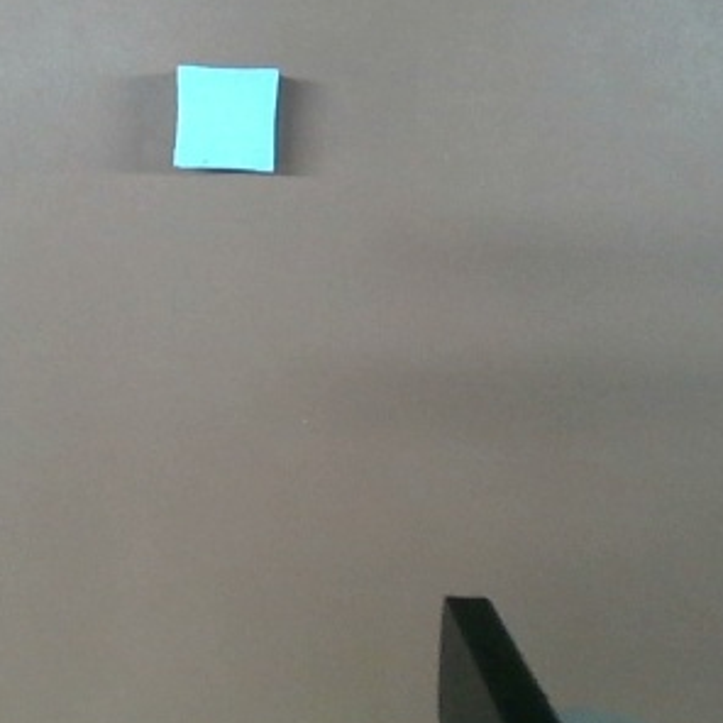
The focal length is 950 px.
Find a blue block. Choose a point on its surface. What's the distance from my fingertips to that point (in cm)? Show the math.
Where the fingertips would meet: pixel (163, 651), depth ~ 16.4 cm
Blue block: pixel (228, 106), depth ~ 55.0 cm
Forward = object depth - fingertip depth = 55.0 - 16.4 = 38.6 cm
Right of the fingertips ~ 1.4 cm
Down from the fingertips ~ -17.1 cm
Distance = sqrt(forward**2 + right**2 + down**2) = sqrt(38.6**2 + 1.4**2 + (-17.1)**2) = 42.2 cm
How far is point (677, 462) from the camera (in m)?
0.64
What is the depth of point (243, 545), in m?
0.65
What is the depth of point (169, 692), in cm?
67.2
